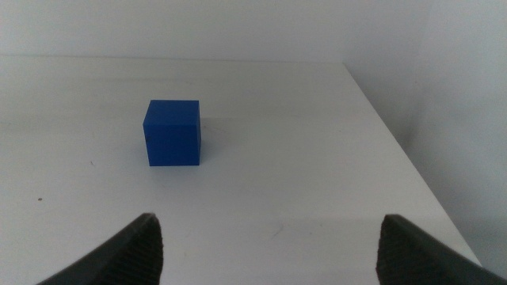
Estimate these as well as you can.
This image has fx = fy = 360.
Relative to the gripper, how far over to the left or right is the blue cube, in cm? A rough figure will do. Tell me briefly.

Close to 9 centimetres to the left.

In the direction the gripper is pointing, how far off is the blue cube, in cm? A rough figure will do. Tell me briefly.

Around 23 centimetres forward.

